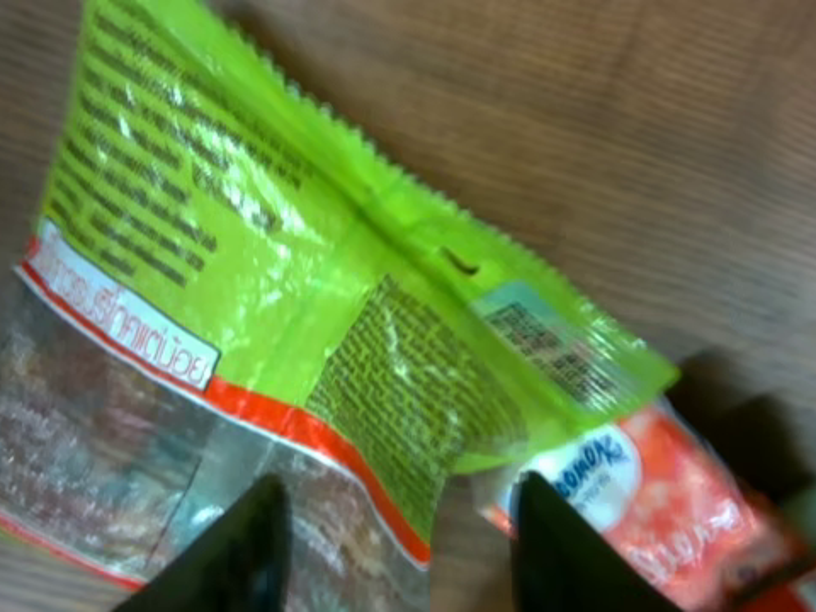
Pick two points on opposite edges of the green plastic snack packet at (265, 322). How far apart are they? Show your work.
True span ≈ 13.6 cm
Edges: (28, 255), (607, 420)
Apparent span = sqrt((607 - 28)^2 + (420 - 255)^2) = 602 px
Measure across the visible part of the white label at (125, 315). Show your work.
True span ≈ 4.8 cm
Edges: (38, 248), (209, 380)
Apparent span = sqrt((209 - 38)^2 + (380 - 248)^2) = 216 px
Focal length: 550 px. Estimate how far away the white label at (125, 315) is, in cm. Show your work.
Depth = focal length * true span / apparent span = 550 * 4.8 / 216 = 12.2 cm
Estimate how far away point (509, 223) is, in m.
0.145
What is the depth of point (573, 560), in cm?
6.5
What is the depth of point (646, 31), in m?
0.133
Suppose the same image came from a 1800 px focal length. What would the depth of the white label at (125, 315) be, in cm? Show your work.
Depth = focal length * true span / apparent span = 1800 * 4.8 / 216 = 40.0 cm
